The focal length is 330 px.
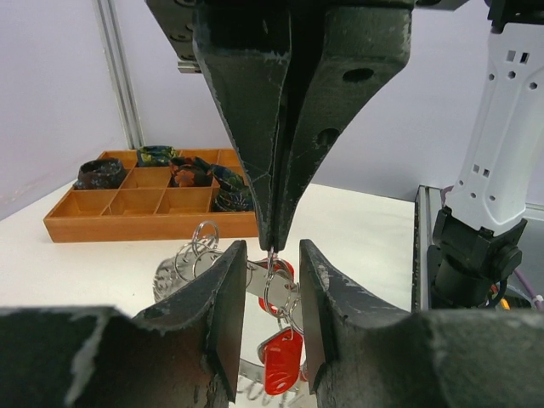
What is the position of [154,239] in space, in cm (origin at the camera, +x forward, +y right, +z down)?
(54.9, -20.4, 5.9)

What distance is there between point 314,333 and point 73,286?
19.07 inches

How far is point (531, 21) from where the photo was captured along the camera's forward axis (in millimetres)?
252

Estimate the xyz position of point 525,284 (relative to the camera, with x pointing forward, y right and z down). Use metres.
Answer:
(0.470, 0.356, 0.116)

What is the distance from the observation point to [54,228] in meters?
0.525

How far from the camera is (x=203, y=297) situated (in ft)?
0.277

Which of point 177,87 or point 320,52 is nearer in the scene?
point 320,52

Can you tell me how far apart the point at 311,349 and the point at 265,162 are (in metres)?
0.065

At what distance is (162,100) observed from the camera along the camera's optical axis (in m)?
0.814

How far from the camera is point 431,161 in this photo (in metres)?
0.681

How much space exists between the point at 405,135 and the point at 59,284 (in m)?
0.654

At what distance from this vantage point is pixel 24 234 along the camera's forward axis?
55.8cm

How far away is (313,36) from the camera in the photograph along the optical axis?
0.079 m

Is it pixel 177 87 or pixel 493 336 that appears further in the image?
pixel 177 87

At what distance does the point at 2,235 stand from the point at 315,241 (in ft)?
1.739

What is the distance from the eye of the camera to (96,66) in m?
0.748

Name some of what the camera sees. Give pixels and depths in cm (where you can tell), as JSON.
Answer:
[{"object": "red tag", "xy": [283, 364], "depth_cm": 18.0}, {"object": "wooden compartment tray", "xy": [127, 226], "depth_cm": 53.2}, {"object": "coiled wire keyring", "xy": [180, 265]}]

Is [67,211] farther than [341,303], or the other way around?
[67,211]
